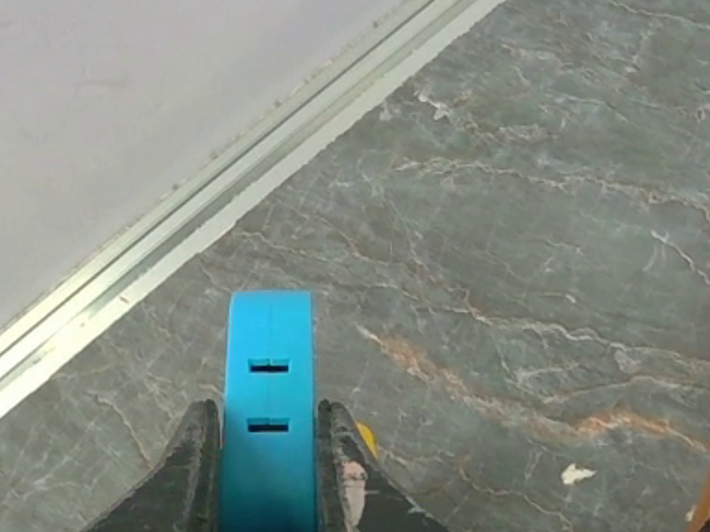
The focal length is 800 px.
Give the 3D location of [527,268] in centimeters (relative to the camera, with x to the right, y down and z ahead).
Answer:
(6.8, 0.2, 32.9)

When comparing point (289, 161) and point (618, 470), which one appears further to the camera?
point (289, 161)

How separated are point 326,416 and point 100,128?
301mm

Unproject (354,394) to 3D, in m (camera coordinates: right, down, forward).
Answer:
(-0.001, 0.051, 0.314)

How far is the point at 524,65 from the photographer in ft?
1.260

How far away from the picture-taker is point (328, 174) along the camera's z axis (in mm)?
375

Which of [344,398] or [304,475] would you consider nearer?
[304,475]

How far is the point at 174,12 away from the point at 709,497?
12.03 inches

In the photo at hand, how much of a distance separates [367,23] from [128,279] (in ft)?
0.689

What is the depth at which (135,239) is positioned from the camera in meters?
0.429

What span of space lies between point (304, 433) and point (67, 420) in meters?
0.231

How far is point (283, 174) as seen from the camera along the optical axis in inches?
14.94

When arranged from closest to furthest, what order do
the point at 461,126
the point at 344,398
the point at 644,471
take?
the point at 644,471
the point at 344,398
the point at 461,126

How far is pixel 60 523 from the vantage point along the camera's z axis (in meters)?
0.309

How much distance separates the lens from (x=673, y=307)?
1.011 feet

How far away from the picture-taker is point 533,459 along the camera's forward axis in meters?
0.288

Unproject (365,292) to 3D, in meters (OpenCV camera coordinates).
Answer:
(0.003, 0.012, 0.337)

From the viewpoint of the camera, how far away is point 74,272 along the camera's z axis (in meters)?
0.430

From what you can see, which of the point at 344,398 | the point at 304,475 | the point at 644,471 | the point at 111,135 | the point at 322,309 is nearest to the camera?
the point at 304,475

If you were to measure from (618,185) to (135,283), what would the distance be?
21.5cm

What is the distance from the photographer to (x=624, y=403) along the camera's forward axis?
0.961 ft

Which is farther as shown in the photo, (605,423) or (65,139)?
(65,139)

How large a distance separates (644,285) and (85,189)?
271mm
